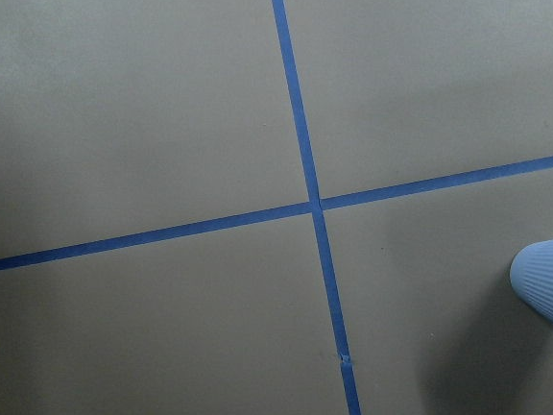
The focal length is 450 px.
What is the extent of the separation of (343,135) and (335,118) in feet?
0.054

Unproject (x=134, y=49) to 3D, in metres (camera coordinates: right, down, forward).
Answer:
(-0.125, -0.140, 0.397)

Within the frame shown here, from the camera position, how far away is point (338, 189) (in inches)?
15.07

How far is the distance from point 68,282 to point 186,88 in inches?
7.84

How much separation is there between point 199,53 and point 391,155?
0.189 m

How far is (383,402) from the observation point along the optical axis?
1.226 ft

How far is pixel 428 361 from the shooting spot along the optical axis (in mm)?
373

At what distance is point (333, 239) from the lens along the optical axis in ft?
1.251

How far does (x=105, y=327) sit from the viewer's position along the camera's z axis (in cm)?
39.0

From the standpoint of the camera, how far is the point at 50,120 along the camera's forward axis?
399mm

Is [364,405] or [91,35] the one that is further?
[91,35]

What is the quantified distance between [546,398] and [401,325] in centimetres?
13.4

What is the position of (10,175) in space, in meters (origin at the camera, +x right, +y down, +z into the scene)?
(-0.237, -0.029, 0.400)

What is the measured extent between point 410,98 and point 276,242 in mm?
169

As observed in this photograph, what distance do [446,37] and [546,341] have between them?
0.885 ft

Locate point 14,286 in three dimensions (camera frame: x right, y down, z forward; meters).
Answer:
(-0.231, 0.070, 0.395)

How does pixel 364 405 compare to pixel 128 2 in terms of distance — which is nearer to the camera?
pixel 364 405

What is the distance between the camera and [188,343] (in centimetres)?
38.5

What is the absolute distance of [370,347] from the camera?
14.81 inches

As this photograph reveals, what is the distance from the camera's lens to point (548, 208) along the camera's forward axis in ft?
1.222
